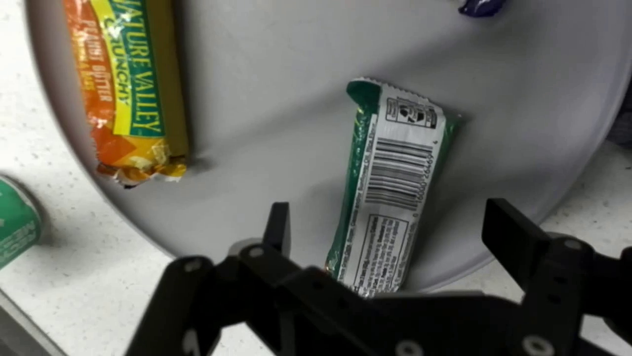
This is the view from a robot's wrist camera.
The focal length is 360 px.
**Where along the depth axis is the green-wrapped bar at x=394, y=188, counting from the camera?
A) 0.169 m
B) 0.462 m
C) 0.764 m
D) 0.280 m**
A) 0.169 m

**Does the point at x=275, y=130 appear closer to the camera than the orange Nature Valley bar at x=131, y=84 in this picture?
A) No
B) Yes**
A) No

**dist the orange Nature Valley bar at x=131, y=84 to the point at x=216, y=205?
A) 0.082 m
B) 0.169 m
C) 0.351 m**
A) 0.082 m

